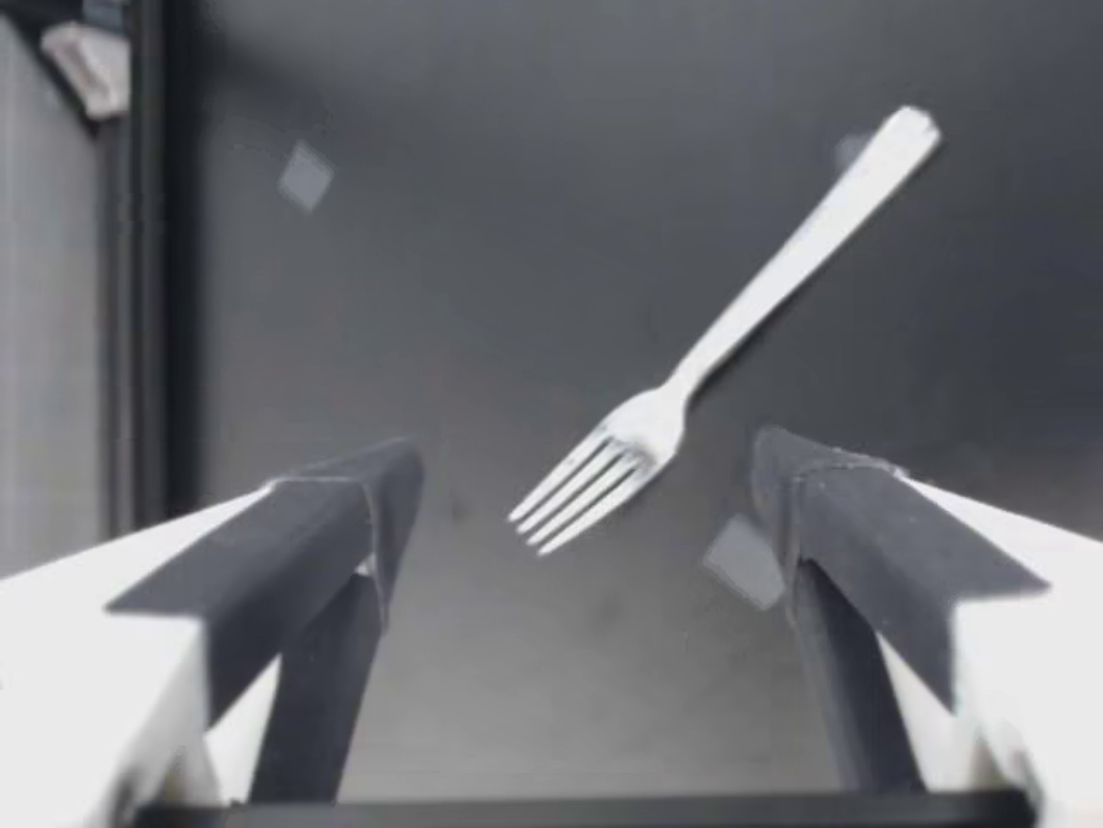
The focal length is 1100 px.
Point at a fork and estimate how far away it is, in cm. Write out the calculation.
Pixel: (623, 456)
Endpoints: (533, 546), (935, 126)
Size in the image = √((935 − 533)² + (546 − 126)²) = 581 px
Physical size ≈ 19.3 cm
Depth = focal length × physical size ÷ size in the image = 1100 × 19.3 ÷ 581 = 36.5 cm
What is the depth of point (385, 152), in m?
0.42
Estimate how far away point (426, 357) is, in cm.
41.2
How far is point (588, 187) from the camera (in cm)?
38.1
